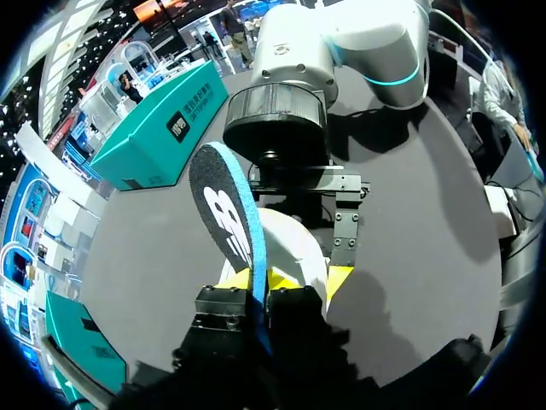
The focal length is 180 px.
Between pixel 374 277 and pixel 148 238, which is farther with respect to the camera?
pixel 148 238

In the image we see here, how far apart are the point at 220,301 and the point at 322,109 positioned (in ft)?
0.414

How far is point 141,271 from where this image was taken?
256 millimetres

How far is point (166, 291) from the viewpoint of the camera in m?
0.222

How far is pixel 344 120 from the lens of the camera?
294 millimetres

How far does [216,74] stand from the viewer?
0.421 metres

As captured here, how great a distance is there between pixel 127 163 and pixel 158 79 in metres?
5.596

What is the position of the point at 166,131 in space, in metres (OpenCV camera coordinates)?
(-0.196, -0.142, 0.301)

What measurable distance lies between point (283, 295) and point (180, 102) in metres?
0.408

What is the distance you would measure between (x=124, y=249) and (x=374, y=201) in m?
0.471

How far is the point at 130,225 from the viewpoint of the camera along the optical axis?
33.1 centimetres

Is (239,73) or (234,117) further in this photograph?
(239,73)

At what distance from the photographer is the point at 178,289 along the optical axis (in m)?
0.219

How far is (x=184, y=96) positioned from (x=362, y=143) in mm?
378

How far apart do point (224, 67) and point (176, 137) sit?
191.52 inches

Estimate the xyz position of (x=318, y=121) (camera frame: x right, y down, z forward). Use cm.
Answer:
(3.0, -4.6, 9.1)

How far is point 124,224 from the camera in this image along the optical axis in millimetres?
343

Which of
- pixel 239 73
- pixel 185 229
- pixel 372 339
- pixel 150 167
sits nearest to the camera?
pixel 372 339

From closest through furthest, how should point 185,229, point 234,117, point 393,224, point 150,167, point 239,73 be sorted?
point 234,117 → point 393,224 → point 185,229 → point 150,167 → point 239,73

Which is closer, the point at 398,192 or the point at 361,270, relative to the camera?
the point at 361,270

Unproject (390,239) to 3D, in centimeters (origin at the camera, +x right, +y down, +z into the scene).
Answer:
(14.6, 4.2, 17.2)

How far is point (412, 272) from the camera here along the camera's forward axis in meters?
0.143

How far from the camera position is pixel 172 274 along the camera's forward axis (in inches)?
9.24
